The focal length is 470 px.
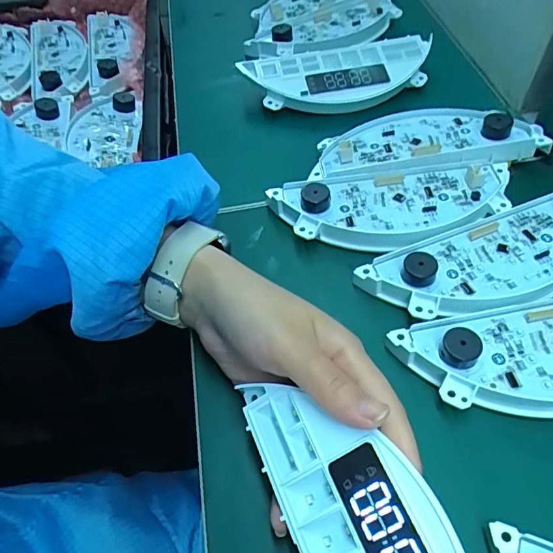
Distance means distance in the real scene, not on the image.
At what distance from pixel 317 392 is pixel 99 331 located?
0.13 metres

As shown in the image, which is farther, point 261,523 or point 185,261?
point 185,261

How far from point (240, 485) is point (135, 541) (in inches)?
6.45

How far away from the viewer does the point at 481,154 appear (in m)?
0.36

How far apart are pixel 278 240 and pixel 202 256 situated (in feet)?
0.32

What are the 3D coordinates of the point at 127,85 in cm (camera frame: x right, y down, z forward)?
(-16.1, -20.7, 51.1)

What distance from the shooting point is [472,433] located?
10.19 inches

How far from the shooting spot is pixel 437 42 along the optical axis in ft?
1.55

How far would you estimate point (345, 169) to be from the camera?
367mm

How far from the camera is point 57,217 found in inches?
10.23

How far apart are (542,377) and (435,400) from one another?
0.06 meters

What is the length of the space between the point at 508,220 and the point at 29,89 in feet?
1.75

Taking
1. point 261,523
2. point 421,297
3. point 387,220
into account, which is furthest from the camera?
point 387,220

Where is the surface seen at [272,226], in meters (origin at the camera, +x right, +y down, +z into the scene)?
(-0.003, -0.038, 0.361)

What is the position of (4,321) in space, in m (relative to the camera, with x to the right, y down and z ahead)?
(-0.183, 0.030, 0.318)

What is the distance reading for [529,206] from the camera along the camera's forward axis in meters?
0.34

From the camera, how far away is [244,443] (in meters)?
0.26

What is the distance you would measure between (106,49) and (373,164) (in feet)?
1.32

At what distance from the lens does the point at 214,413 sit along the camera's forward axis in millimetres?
274

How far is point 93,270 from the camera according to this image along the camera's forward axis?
0.24m

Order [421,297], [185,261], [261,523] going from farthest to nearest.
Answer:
[421,297]
[185,261]
[261,523]

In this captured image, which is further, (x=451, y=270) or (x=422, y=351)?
(x=451, y=270)
